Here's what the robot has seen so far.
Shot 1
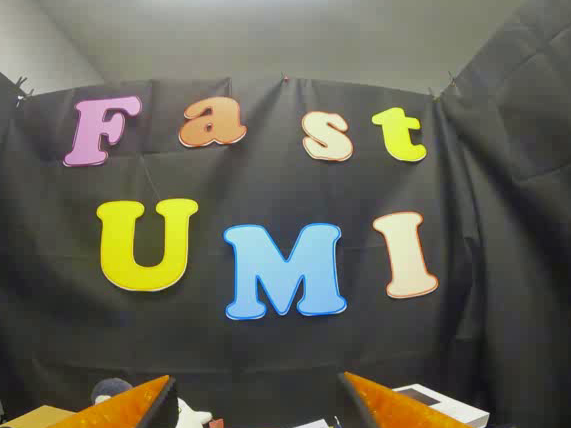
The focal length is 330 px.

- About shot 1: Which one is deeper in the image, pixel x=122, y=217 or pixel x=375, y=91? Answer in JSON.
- {"estimate": "pixel x=375, y=91"}
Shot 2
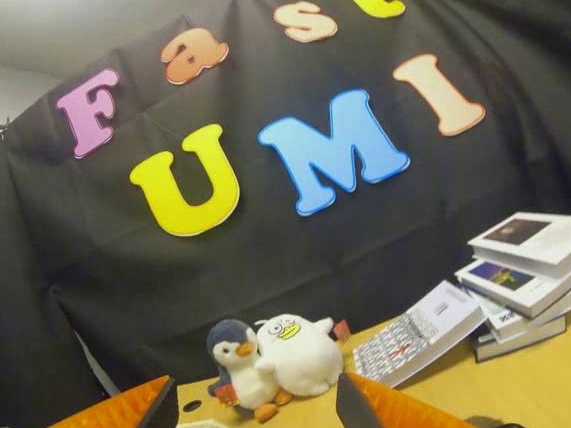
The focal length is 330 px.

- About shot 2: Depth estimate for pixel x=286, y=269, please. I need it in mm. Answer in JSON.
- {"estimate_mm": 892}
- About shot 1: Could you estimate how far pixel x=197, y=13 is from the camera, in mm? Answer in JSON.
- {"estimate_mm": 1841}
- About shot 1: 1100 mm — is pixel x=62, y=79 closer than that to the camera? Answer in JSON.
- {"estimate": false}
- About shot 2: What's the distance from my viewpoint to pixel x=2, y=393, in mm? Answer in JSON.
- {"estimate_mm": 496}
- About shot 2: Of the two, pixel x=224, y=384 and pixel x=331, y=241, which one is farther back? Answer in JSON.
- {"estimate": "pixel x=331, y=241"}
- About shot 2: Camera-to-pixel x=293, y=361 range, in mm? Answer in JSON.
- {"estimate_mm": 540}
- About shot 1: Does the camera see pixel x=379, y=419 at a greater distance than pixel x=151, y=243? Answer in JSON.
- {"estimate": false}
